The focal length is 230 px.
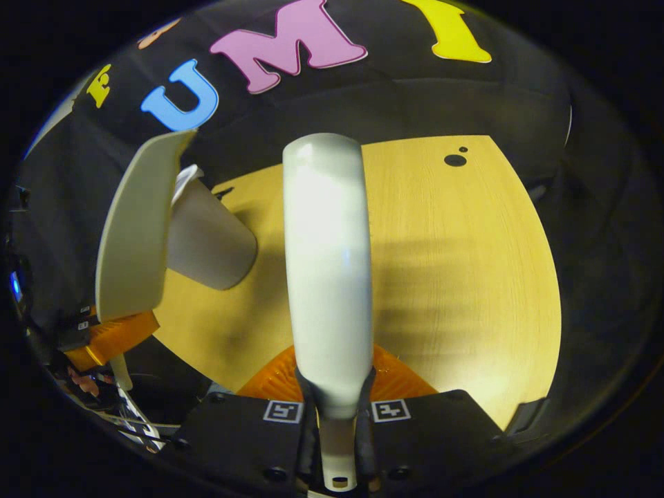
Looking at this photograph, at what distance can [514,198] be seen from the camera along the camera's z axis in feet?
1.140

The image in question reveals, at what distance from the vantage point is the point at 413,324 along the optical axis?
0.986 feet

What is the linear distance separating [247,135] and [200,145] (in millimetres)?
234

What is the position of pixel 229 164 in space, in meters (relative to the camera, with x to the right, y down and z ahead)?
(-0.437, -0.413, 0.819)

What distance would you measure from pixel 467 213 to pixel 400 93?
46.5cm

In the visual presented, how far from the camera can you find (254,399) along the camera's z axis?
0.218 ft

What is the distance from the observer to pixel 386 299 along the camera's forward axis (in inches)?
13.41

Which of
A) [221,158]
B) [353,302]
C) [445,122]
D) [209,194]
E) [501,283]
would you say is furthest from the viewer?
[221,158]

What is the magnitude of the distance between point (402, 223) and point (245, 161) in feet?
2.374

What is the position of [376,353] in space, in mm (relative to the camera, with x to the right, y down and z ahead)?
(27, 71, 117)

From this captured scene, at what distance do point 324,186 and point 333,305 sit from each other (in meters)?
0.061

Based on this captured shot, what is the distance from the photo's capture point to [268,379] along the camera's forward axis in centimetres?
9.0

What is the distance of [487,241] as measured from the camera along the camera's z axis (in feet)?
1.067

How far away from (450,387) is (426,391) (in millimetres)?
238

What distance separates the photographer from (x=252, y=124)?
2.078 ft

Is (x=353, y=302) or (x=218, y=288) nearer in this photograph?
(x=353, y=302)

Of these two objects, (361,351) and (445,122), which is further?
(445,122)

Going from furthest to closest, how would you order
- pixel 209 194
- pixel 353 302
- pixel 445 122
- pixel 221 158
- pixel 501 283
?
pixel 221 158, pixel 445 122, pixel 209 194, pixel 501 283, pixel 353 302

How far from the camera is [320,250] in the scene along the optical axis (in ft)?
0.313

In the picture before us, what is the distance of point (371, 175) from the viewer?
21.60 inches

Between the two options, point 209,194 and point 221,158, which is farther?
point 221,158

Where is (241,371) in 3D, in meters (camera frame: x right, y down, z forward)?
(-0.178, 0.269, 0.344)

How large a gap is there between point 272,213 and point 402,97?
563 millimetres
